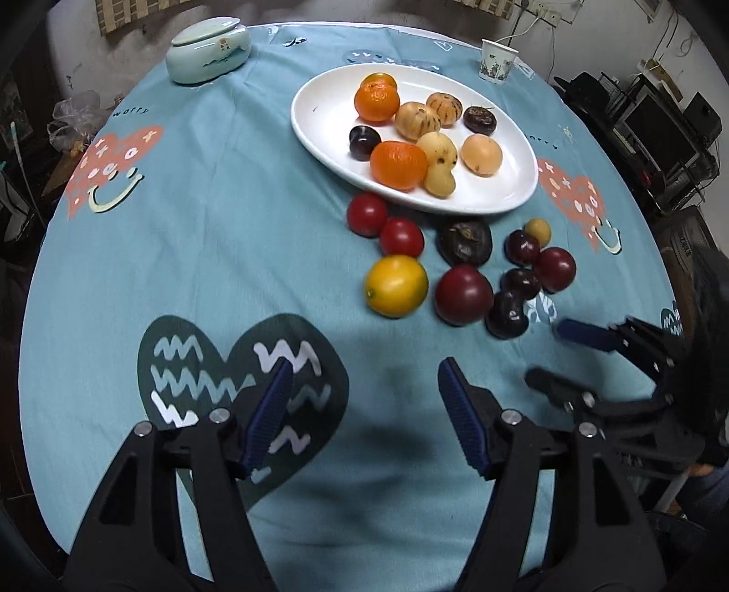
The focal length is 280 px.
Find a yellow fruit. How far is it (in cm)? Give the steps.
Position in the image: (395, 285)
Opposite edges: (364, 289), (428, 283)
Size in pixels = √((428 − 364)² + (289 − 283)²) = 64 px
True size ≈ 3.9 cm
Distance = focal length × true size / size in pixels = 280 × 3.9 / 64 = 17.1 cm
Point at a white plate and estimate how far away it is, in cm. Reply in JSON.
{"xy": [328, 114], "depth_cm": 24.7}
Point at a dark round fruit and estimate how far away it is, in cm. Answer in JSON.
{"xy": [479, 120], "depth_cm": 25.9}
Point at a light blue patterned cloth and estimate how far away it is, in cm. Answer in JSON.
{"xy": [205, 237], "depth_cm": 18.1}
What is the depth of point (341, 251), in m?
0.195
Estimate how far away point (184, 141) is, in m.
0.215
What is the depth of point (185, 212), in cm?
18.6
